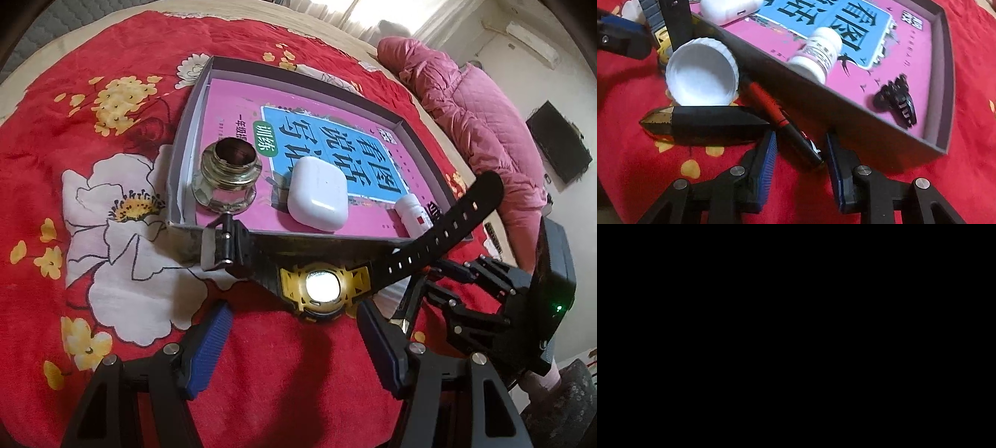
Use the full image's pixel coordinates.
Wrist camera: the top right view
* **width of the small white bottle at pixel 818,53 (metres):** 0.02
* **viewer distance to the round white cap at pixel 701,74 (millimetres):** 113
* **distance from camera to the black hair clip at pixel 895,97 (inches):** 5
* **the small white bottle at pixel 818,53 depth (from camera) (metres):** 0.12
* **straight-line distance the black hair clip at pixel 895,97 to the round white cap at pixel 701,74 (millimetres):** 129
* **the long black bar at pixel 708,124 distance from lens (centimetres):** 10
